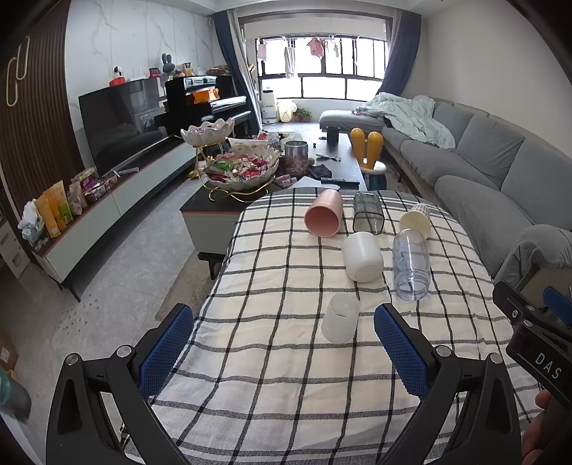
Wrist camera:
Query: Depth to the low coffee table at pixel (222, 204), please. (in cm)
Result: The low coffee table at pixel (222, 204) sits about 76.5 centimeters away.
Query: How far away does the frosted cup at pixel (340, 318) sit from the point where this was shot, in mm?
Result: The depth is 256 millimeters.
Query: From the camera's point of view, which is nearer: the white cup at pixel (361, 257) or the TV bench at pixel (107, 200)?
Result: Going with the white cup.
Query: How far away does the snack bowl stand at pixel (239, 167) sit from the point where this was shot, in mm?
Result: It's 773 millimeters away.
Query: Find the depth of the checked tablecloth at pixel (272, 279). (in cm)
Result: Roughly 37.6 centimeters from the viewpoint.
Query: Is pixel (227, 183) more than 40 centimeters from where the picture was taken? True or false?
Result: true
